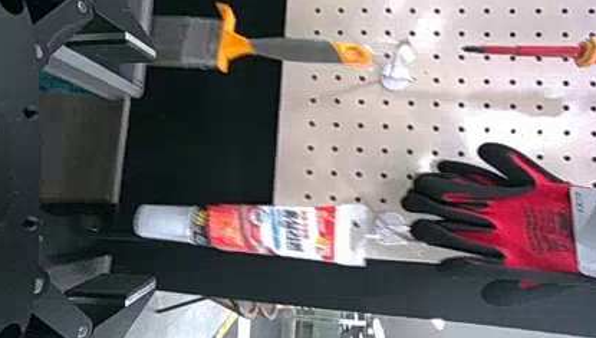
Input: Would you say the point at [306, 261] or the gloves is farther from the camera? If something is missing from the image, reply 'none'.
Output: the point at [306, 261]
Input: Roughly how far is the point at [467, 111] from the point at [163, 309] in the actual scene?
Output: roughly 239.0 centimeters
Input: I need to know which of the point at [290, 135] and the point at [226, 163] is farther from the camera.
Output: the point at [226, 163]
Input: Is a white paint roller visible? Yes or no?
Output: no
